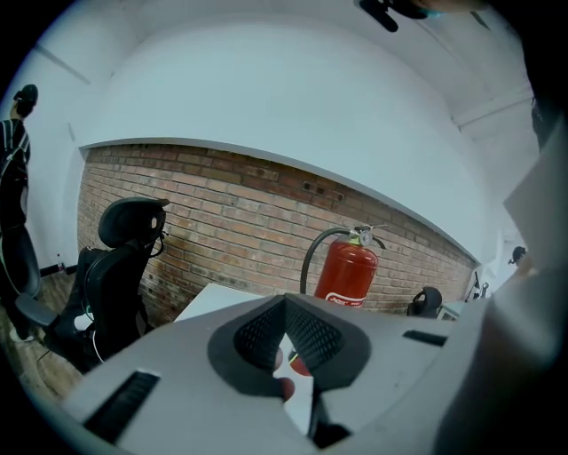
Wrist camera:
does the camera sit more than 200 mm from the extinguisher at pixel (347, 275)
yep
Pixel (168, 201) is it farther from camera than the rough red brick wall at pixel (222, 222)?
nope
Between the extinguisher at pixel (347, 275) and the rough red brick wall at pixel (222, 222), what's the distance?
61 cm
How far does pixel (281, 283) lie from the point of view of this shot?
70 cm
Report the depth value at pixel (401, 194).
56 cm
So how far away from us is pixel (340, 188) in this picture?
69 cm
